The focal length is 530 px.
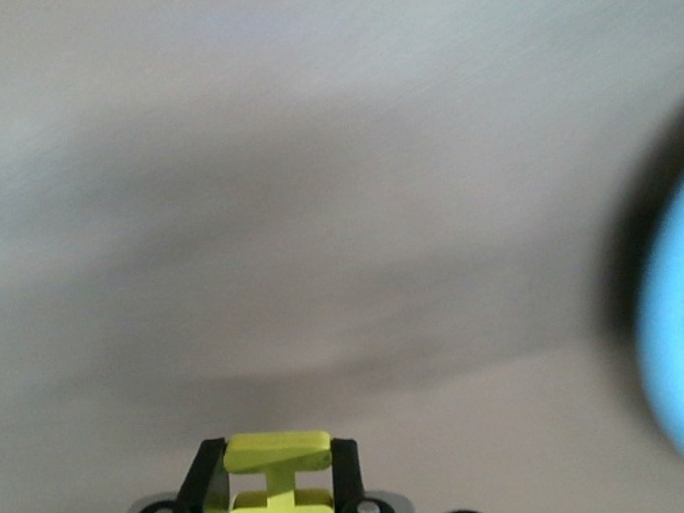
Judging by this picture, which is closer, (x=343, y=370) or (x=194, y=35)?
(x=194, y=35)

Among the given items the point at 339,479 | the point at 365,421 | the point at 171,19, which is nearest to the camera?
the point at 339,479

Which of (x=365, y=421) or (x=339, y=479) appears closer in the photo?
(x=339, y=479)

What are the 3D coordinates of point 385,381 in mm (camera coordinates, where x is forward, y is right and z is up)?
(221, 18, -53)

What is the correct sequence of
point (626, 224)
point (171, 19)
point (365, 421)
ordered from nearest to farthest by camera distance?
point (171, 19) < point (626, 224) < point (365, 421)

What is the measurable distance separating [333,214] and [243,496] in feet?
0.338

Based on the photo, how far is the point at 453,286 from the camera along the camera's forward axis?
0.686ft

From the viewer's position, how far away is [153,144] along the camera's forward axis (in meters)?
0.191

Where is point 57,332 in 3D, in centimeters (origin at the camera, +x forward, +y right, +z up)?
(21.1, -11.9, -3.2)

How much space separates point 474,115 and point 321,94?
5.5 centimetres

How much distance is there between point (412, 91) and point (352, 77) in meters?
0.022

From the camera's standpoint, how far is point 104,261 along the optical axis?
7.98 inches

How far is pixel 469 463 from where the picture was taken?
23.4cm

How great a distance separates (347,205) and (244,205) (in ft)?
0.128

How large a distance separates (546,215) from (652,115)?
0.049 meters

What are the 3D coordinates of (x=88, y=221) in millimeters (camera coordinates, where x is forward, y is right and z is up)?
(198, -98, 14)

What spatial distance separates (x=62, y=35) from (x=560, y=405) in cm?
24.1

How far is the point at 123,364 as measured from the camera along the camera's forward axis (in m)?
0.215

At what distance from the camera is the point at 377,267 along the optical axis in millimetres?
206

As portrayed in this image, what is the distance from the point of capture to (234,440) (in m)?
0.152

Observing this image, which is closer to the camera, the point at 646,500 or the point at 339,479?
the point at 339,479

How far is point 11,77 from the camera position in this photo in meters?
0.182

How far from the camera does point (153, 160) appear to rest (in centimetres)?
19.2
